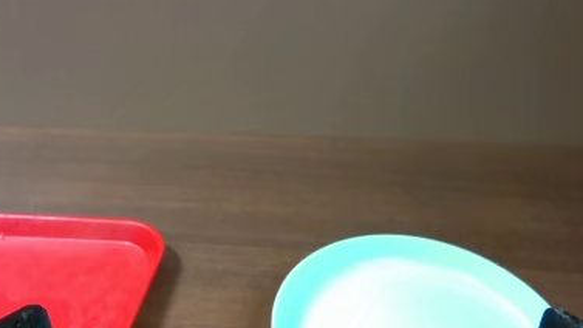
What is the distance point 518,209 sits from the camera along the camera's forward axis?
48.6 centimetres

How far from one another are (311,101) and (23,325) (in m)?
0.539

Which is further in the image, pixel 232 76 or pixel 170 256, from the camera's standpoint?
pixel 232 76

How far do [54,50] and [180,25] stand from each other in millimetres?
158

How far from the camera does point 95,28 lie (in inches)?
22.92

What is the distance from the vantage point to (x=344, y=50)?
57.9cm

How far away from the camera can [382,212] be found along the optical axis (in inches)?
18.82

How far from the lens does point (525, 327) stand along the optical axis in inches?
13.25

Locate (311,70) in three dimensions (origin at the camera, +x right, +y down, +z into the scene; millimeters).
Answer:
(24, -111, 593)

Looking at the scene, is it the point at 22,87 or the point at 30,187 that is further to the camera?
the point at 22,87

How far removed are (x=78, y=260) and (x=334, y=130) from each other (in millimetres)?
340

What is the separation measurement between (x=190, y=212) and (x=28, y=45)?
1.034 feet

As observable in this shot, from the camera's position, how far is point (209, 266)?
0.402 metres

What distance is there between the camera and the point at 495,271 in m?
0.363

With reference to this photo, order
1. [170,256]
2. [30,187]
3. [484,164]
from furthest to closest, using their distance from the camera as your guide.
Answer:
[484,164] → [30,187] → [170,256]

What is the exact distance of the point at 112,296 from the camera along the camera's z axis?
0.366m

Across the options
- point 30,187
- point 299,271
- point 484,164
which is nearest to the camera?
point 299,271

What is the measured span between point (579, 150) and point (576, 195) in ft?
0.400

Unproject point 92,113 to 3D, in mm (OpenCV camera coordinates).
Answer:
(-252, -64, 633)

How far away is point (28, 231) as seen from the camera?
0.428 m

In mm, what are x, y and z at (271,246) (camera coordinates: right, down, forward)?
(-17, 70, 427)

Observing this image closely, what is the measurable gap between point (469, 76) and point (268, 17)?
0.804ft

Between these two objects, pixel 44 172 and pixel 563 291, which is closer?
pixel 563 291
